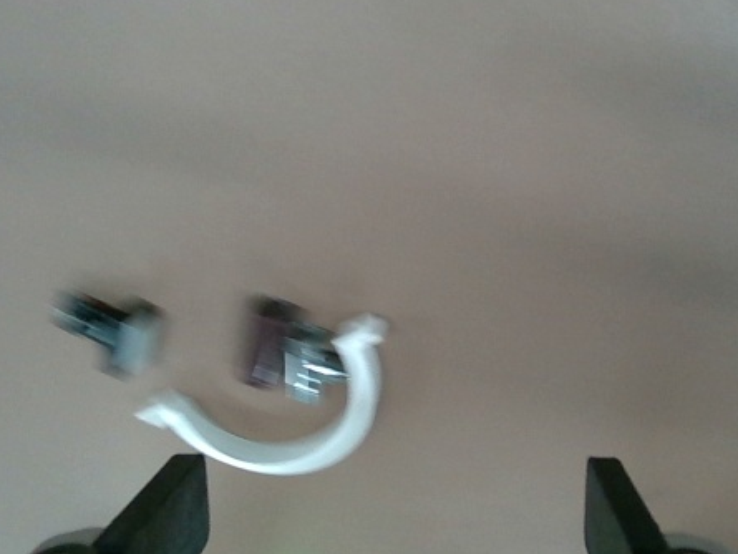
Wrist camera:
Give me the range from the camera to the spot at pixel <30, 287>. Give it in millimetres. 498
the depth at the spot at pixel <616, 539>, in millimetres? 121
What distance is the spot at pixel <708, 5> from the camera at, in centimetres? 34.4
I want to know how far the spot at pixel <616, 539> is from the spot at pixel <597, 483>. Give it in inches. 0.7
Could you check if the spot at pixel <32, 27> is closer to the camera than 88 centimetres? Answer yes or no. Yes.
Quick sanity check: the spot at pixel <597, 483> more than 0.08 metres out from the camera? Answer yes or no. Yes.
